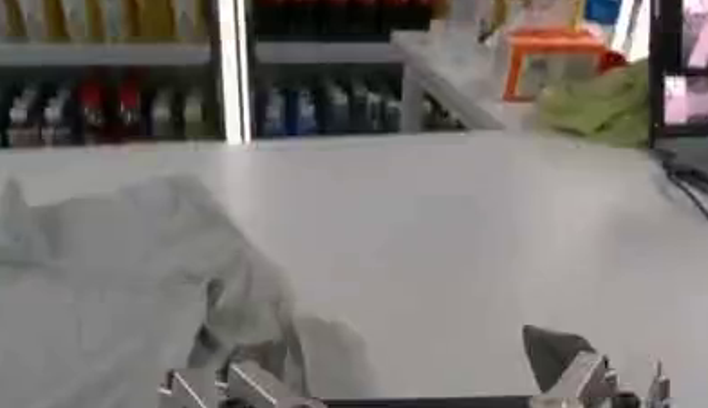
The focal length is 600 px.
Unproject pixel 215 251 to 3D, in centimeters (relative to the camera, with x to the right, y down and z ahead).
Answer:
(-10.7, 3.8, 47.3)

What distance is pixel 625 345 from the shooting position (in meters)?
0.39

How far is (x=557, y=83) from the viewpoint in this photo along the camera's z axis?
86.6 centimetres

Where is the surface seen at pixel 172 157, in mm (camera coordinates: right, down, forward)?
(-184, -46, 624)

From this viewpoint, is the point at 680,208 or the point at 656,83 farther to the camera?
the point at 656,83

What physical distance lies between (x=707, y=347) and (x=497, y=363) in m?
0.15

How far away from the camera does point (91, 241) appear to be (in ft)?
1.57

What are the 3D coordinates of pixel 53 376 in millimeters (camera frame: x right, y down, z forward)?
(-171, 99, 349)

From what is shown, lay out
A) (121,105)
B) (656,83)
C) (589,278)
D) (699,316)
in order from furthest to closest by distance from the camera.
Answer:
(121,105) → (656,83) → (589,278) → (699,316)

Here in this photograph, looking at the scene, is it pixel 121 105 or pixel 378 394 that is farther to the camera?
pixel 121 105

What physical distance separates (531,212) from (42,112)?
1200 mm

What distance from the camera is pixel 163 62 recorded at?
4.341 ft

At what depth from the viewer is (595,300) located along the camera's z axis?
1.422 ft

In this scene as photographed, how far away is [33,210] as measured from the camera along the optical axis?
51.4 centimetres

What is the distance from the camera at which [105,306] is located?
40.9 centimetres

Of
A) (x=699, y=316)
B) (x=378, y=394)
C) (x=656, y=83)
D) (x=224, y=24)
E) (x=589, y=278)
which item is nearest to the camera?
(x=378, y=394)

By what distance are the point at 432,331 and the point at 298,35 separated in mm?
1111

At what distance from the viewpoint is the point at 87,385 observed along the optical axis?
0.34m

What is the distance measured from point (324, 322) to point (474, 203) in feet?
0.76

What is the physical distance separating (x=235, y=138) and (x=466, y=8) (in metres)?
0.58

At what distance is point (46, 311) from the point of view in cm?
40.2

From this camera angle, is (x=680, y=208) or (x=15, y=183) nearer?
(x=15, y=183)

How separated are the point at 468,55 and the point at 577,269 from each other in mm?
673
